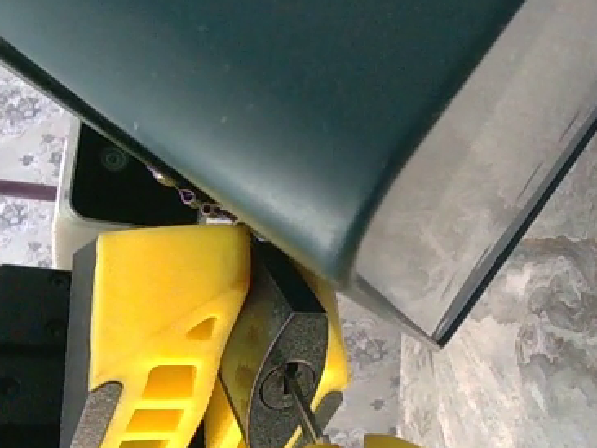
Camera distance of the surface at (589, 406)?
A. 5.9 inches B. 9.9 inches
B.
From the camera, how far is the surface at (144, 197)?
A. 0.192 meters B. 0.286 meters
A.
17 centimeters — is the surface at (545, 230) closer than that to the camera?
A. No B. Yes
A.
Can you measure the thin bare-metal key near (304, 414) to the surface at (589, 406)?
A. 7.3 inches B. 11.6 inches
A.
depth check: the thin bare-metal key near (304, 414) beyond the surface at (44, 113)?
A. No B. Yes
A.
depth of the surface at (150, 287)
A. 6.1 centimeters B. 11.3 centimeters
B.
